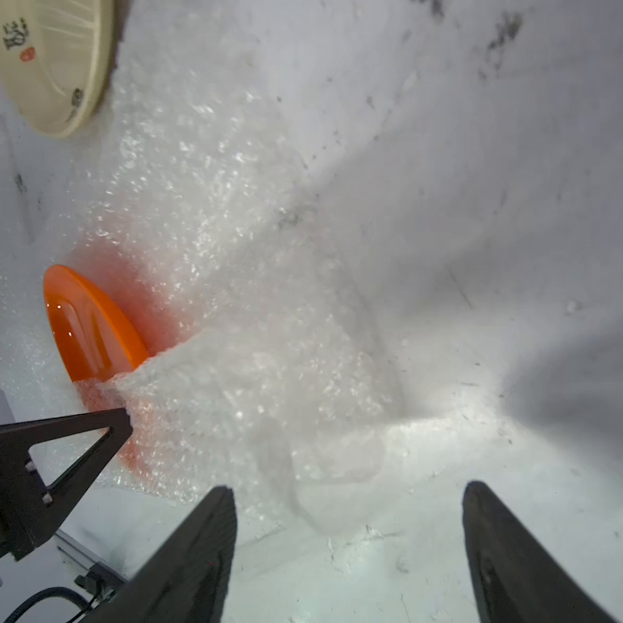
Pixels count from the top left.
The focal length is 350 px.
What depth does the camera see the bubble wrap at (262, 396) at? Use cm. 18
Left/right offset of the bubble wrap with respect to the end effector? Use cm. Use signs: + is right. -4
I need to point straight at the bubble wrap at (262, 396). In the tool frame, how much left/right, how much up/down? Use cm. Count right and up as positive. [-4, -3]
